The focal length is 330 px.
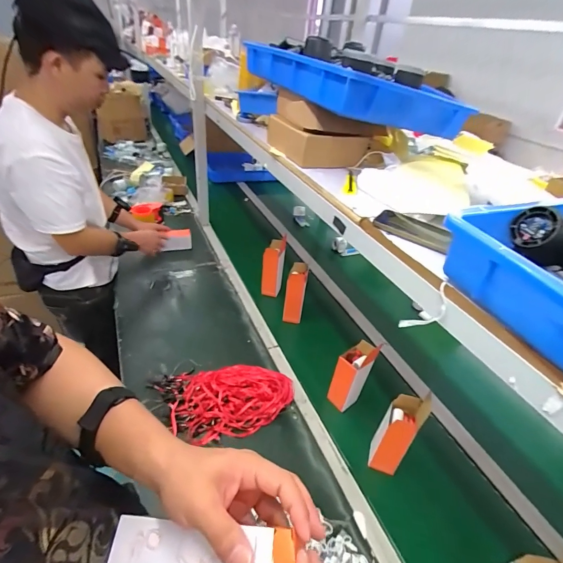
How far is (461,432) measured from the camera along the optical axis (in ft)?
2.821

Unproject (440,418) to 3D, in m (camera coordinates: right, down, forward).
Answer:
(0.414, 0.357, 0.871)

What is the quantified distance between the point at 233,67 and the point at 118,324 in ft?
3.288

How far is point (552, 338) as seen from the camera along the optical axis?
13.11 inches

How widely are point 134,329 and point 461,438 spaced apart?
968 mm

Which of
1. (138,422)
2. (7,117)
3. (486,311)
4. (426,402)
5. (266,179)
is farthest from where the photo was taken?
(266,179)

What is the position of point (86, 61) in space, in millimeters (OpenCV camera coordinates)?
(-469, -529, 804)

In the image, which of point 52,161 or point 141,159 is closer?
point 52,161

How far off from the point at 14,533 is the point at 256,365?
75.8 centimetres

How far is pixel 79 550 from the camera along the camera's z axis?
283 millimetres

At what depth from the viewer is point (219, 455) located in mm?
312

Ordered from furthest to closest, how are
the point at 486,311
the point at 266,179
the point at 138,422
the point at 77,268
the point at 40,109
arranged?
the point at 266,179, the point at 77,268, the point at 40,109, the point at 486,311, the point at 138,422

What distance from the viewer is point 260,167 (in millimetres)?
2171

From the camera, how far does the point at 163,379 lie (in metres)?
0.887

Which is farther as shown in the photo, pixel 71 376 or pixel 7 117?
pixel 7 117

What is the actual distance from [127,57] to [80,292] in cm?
68.9

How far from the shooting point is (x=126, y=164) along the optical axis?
84.84 inches

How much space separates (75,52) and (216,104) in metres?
0.552

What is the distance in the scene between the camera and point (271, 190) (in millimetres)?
2059

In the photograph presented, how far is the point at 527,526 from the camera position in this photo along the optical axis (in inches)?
27.54

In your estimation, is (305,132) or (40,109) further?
(40,109)

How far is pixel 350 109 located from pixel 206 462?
689mm

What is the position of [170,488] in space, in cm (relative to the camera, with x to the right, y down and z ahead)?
(-9.7, 18.1, 29.2)
